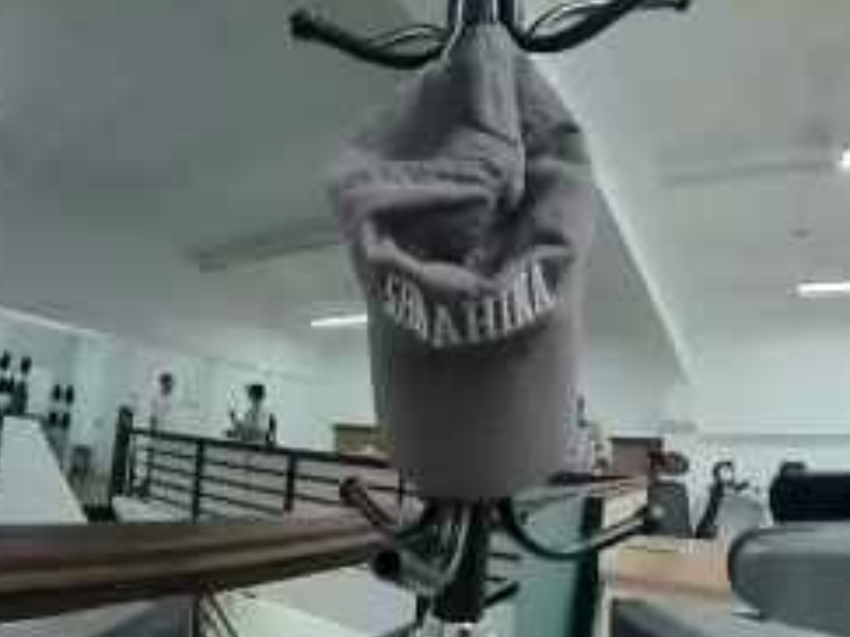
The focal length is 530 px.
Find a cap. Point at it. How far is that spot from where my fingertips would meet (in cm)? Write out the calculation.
Where the fingertips would meet: pixel (439, 598), depth: about 11.0 cm
Cap: pixel (470, 190), depth: about 22.7 cm
Ahead = object depth - fingertip depth = 22.7 - 11.0 = 11.7 cm
Right of the fingertips: about 2.2 cm
Down from the fingertips: about -12.6 cm
Total distance = sqrt(ahead^2 + right^2 + down^2) = sqrt(11.7^2 + 2.2^2 + (-12.6)^2) = 17.3 cm
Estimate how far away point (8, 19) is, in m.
2.503
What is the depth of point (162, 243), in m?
5.927
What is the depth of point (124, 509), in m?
5.546
